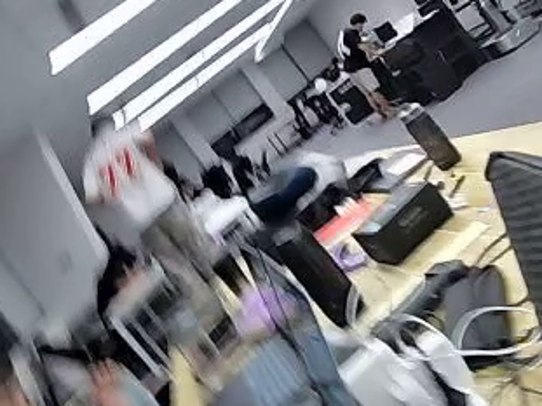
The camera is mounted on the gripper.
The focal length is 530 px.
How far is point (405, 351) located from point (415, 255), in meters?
0.48 m

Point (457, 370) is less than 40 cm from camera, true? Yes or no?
no

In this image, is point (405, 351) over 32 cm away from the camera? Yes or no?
yes

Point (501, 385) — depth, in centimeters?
67 cm

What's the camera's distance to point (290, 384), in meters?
0.98 m

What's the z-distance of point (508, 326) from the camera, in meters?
0.75 m

